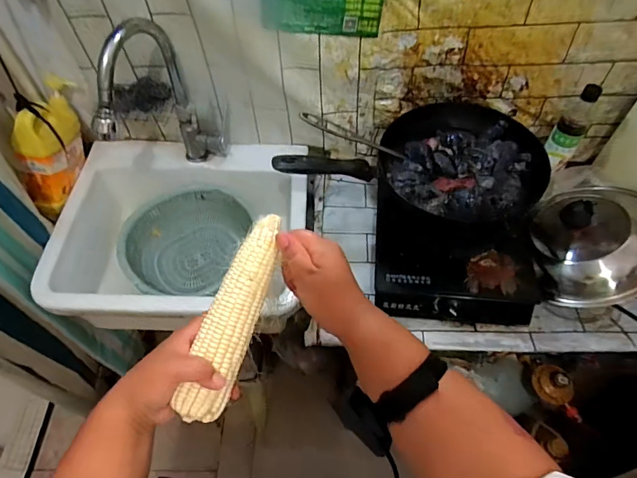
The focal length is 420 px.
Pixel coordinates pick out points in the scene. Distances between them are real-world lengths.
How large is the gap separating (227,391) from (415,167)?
521mm

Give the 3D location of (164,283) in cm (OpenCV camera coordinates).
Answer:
(-33.3, 9.6, 90.3)

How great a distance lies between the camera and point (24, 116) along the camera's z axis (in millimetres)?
732

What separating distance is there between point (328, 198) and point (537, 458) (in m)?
0.684

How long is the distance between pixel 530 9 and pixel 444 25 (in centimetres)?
14.2

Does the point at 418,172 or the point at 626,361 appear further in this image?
the point at 626,361

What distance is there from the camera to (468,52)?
768 mm

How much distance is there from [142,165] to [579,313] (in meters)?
0.931

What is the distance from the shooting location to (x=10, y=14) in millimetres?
734

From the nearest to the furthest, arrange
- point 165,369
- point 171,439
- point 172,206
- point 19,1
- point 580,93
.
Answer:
point 165,369 → point 19,1 → point 580,93 → point 172,206 → point 171,439

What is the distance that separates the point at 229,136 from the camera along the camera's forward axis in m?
0.933

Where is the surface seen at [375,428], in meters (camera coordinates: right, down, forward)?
(0.057, 0.190, 0.418)

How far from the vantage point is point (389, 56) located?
77.7 cm

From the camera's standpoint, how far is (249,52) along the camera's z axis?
0.783 m

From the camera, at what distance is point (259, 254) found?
0.429 meters

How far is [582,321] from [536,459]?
19.73 inches

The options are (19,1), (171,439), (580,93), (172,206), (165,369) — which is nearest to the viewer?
(165,369)

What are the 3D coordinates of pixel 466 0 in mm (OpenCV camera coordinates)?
(246, -396, 704)

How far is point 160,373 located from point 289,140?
0.655 meters

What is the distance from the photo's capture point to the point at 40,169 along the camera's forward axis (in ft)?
2.565

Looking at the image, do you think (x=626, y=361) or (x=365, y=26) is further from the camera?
(x=626, y=361)

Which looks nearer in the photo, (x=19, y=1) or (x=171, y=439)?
(x=19, y=1)

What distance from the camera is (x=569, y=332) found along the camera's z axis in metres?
0.749
